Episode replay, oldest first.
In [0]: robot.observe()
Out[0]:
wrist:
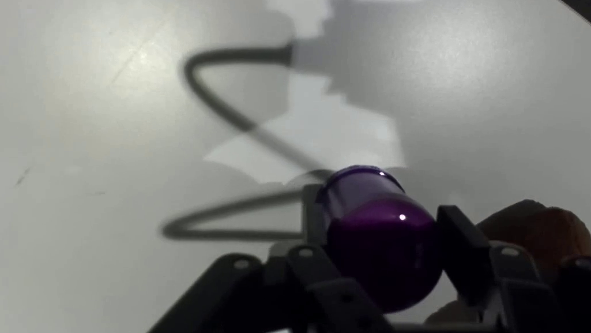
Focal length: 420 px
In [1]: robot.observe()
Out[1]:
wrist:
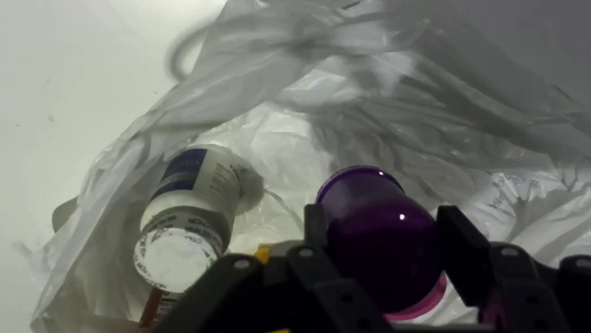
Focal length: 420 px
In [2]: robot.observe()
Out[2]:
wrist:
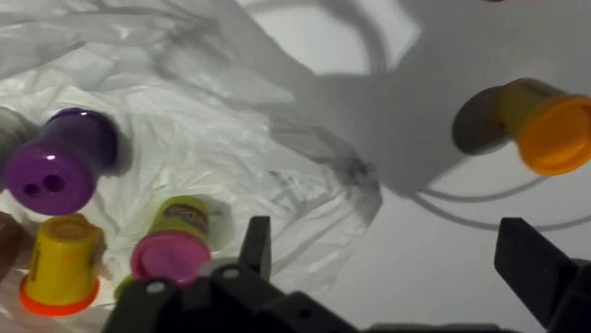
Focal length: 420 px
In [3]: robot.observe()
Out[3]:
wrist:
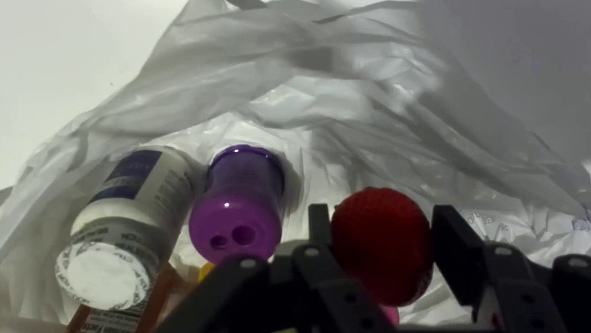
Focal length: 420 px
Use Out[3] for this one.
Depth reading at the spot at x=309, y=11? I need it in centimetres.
Around 20.9cm.
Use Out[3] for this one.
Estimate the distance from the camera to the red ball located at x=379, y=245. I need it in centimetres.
Roughly 15.7cm.
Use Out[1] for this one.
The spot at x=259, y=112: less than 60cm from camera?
yes
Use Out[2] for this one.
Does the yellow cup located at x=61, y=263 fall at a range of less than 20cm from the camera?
no
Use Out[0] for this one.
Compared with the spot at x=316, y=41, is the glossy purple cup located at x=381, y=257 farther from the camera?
no
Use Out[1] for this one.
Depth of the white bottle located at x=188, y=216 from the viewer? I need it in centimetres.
It's about 20.2cm away.
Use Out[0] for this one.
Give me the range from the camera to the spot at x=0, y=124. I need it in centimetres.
19.1cm from the camera.
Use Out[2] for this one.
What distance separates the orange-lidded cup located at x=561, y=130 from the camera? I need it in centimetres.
I'd say 24.3cm.
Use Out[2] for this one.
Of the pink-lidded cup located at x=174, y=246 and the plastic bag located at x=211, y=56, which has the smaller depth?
The plastic bag sits closer.
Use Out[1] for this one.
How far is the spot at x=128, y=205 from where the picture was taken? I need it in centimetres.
Around 26.7cm.
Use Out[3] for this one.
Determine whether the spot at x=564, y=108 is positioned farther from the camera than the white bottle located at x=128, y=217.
yes
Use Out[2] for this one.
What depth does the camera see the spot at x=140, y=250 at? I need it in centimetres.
Roughly 26.6cm.
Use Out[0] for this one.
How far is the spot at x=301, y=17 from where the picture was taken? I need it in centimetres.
Depth: 18.1cm.
